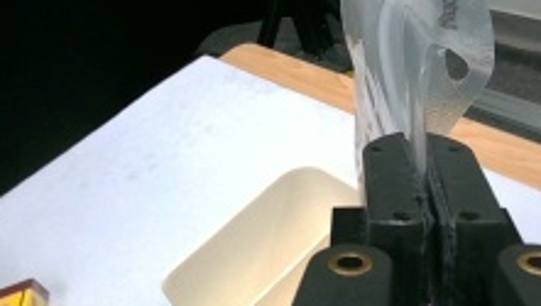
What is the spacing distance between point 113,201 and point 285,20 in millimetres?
1371

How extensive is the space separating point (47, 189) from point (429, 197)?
58.8 cm

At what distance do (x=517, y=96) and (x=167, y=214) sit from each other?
3.700 feet

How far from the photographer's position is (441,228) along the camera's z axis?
0.257ft

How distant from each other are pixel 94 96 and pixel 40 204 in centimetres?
111.0

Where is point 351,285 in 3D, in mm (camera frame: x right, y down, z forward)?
(10, 16, 65)

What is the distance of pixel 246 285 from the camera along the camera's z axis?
0.377m

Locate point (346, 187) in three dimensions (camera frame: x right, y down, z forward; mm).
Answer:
(50, 22, 341)

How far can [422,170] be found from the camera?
0.316ft

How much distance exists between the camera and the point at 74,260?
518 millimetres

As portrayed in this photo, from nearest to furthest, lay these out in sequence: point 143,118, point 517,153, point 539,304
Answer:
point 539,304
point 517,153
point 143,118

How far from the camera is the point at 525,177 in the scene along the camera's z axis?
16.51 inches

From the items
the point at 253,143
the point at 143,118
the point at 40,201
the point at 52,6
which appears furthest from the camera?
the point at 52,6

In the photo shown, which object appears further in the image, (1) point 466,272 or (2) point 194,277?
(2) point 194,277

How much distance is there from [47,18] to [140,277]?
1185mm

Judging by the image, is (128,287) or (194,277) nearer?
(194,277)

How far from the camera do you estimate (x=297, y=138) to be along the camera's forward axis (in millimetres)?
532

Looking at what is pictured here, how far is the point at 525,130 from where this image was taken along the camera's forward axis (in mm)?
1237

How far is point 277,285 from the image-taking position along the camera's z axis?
34.4 centimetres

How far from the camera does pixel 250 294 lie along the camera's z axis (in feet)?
1.258

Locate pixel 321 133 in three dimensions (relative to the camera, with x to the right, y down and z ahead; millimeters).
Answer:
(53, -19, 525)

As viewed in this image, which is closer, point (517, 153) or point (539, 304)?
point (539, 304)

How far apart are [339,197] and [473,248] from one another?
281 millimetres
